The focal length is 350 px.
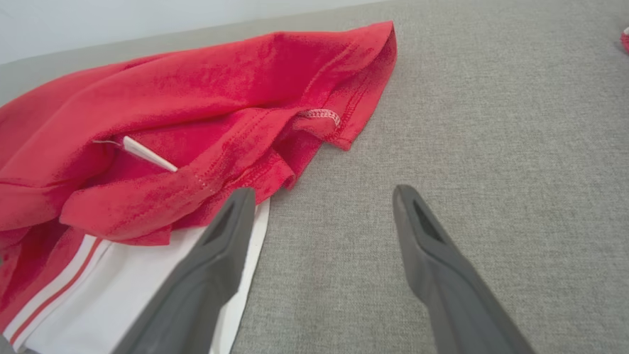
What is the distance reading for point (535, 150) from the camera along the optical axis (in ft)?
0.625

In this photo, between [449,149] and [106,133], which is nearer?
[106,133]

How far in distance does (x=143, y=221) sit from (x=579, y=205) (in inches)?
8.61

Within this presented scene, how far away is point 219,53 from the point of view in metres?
0.206

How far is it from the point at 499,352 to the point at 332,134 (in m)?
0.172

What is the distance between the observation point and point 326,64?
0.219 meters

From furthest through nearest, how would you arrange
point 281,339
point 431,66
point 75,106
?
1. point 431,66
2. point 75,106
3. point 281,339

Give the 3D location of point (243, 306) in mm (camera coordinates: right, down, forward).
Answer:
(-36, 64, 173)

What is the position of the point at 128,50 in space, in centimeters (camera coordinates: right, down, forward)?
(-21.0, -14.3, 40.5)

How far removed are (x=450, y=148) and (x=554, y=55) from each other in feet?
0.393

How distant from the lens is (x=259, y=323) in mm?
169

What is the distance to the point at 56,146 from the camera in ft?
0.588

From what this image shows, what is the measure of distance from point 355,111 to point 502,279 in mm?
133

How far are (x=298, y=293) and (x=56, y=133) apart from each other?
5.87 inches

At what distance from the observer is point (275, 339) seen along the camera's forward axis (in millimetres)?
164

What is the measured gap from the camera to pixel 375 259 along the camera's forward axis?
17.3 cm

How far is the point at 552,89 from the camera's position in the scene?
217mm

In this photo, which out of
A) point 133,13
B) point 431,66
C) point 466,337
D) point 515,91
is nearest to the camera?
point 466,337

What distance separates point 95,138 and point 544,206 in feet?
0.753

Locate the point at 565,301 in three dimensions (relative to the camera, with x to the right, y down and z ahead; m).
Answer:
(0.111, 0.055, 0.143)

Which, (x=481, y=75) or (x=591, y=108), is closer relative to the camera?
(x=591, y=108)

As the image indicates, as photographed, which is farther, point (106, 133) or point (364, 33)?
point (364, 33)

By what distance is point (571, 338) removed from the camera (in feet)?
0.441
